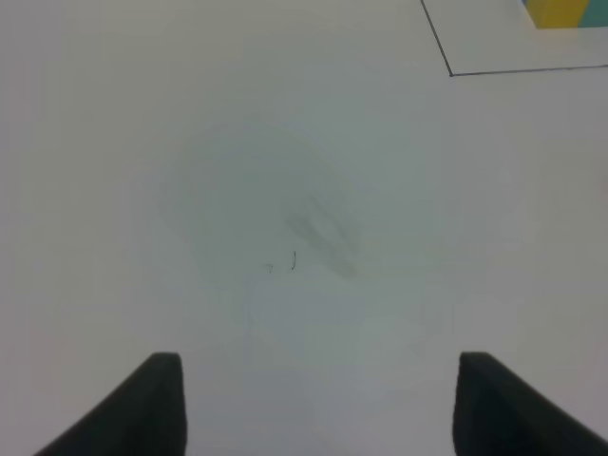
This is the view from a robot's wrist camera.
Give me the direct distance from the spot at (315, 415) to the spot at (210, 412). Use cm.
around 5.8 centimeters
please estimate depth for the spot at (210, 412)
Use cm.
around 32.1 centimeters
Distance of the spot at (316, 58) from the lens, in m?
around 0.489 meters
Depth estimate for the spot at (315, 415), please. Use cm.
around 32.0 centimeters
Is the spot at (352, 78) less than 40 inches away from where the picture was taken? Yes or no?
yes
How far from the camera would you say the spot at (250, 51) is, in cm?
around 49.3 centimeters
